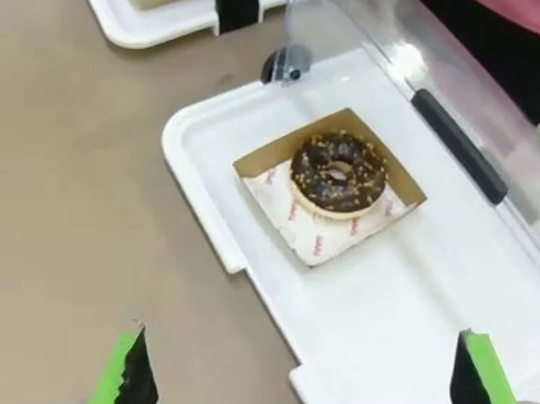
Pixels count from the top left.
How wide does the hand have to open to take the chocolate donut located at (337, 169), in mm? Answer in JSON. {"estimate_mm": 92}
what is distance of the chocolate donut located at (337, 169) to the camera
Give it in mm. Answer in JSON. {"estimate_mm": 529}
